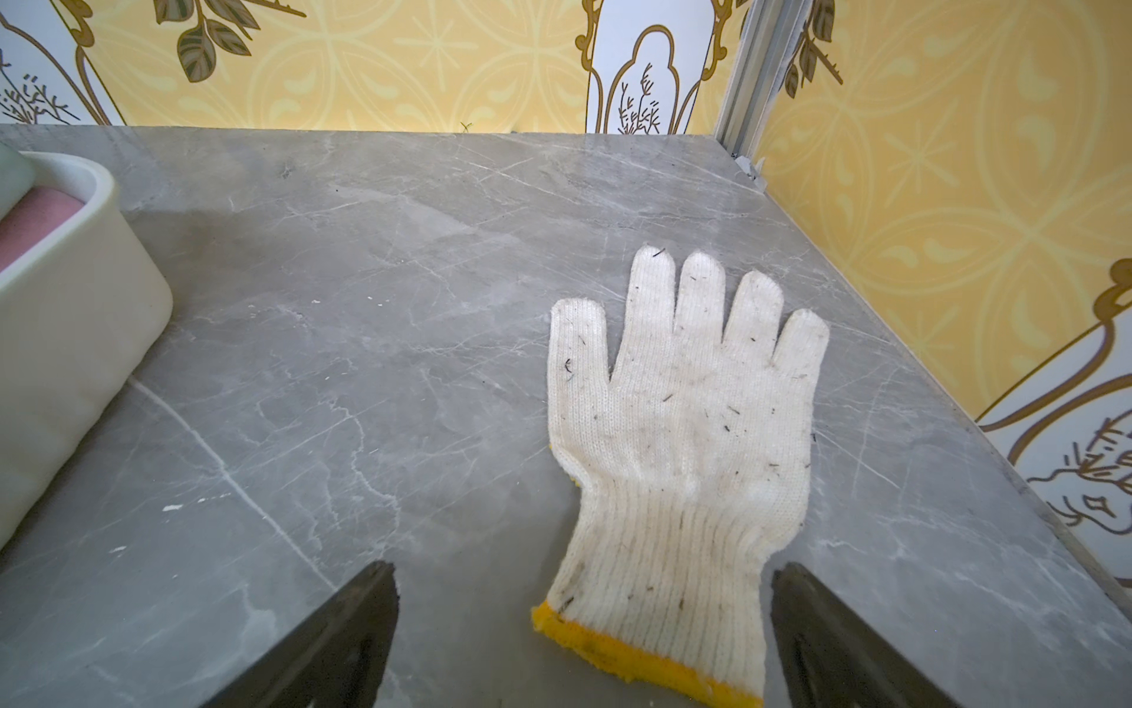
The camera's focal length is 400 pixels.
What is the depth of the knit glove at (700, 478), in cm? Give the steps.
Real size ≈ 11.2 cm
Opposite edges: (558, 461), (809, 492)
Size in pixels = √((809 − 558)² + (492 − 461)²) = 253 px
Depth = focal length × real size ÷ size in pixels = 400 × 11.2 ÷ 253 = 17.7 cm
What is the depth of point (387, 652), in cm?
9.2
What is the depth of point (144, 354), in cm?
19.4
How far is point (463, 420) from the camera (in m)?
0.19
